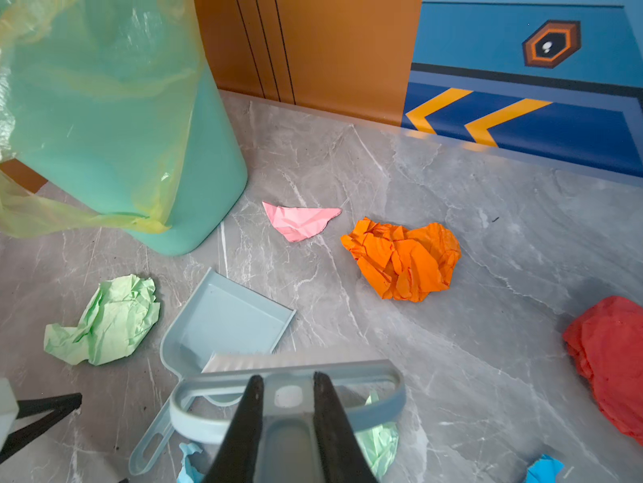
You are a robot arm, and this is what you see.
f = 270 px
How far away from the viewer does the spot at pixel 338,273 sit? Use millimeters. -> 333
closer one? the spot at pixel 454,323 / the spot at pixel 476,120 -> spot at pixel 454,323
What depth does the camera see the spot at pixel 418,104 at? Use millimeters. -> 416
What's the spatial distance between the spot at pixel 141,443 and the spot at pixel 459,385? Use millimeters. -> 319
